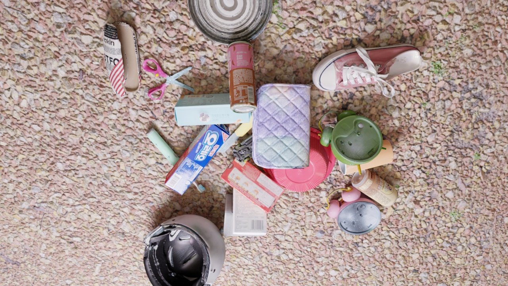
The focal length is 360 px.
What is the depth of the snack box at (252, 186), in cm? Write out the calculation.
Opposite edges: (228, 165), (276, 201)
Physical size: about 15.2 cm
Apparent size = sqrt((276 - 228)^2 + (201 - 165)^2) = 60 px
Depth = focal length * physical size / apparent size = 360 * 15.2 / 60 = 91.2 cm
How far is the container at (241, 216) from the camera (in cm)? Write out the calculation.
Opposite edges: (224, 214), (266, 214)
Physical size: about 11.6 cm
Apparent size = 266 - 224 = 42 px
Depth = focal length * physical size / apparent size = 360 * 11.6 / 42 = 99.4 cm
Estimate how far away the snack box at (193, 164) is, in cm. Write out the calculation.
Opposite edges: (222, 124), (171, 189)
Physical size: about 20.6 cm
Apparent size = sqrt((222 - 171)^2 + (189 - 124)^2) = 83 px
Depth = focal length * physical size / apparent size = 360 * 20.6 / 83 = 89.3 cm
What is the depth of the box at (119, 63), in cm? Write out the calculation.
Opposite edges: (114, 22), (124, 94)
Physical size: about 16.6 cm
Apparent size = sqrt((124 - 114)^2 + (94 - 22)^2) = 73 px
Depth = focal length * physical size / apparent size = 360 * 16.6 / 73 = 81.9 cm
